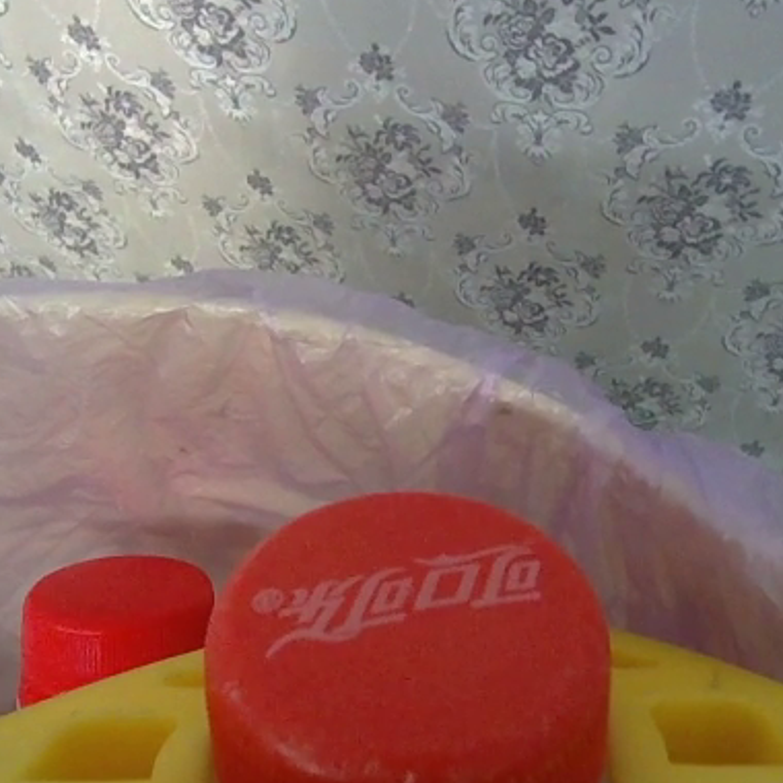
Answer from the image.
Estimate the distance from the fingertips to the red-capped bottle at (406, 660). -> 3.7 cm.
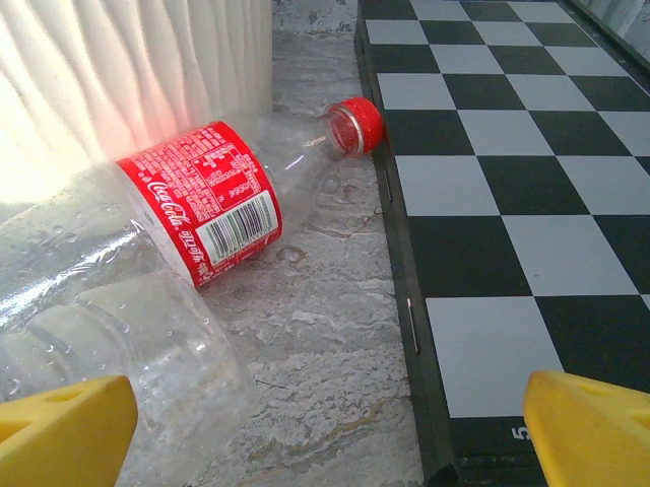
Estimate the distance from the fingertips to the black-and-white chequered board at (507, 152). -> 15.6 cm.
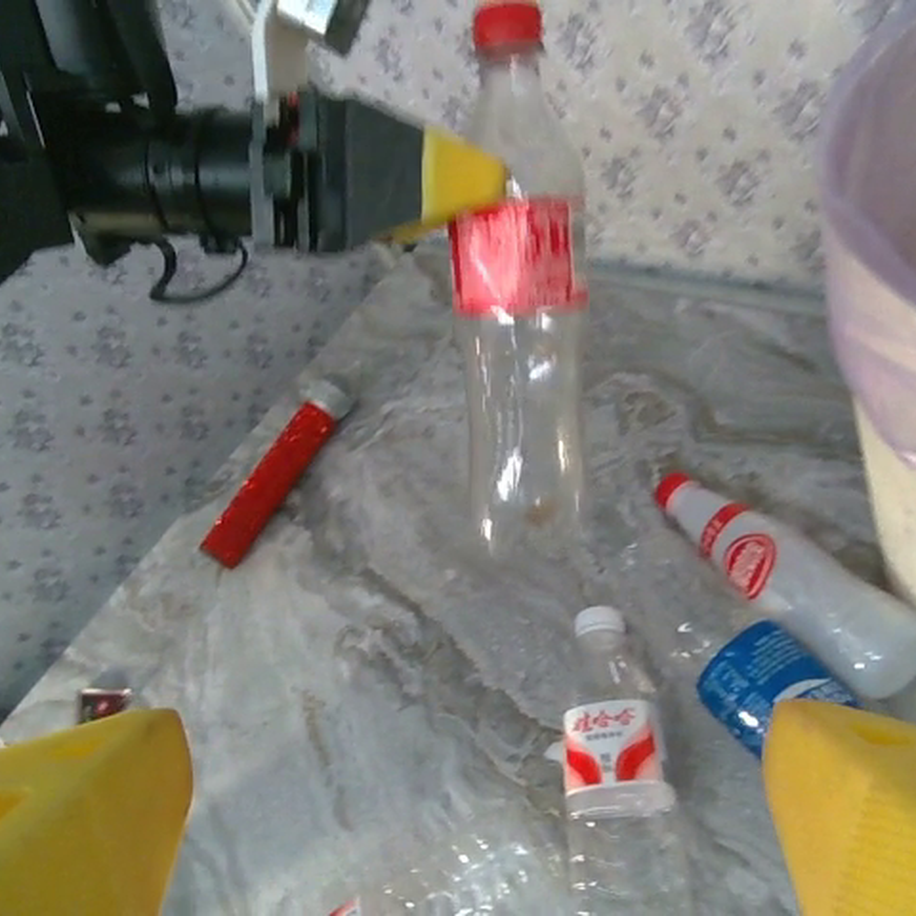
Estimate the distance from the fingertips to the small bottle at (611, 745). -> 36.4 cm.
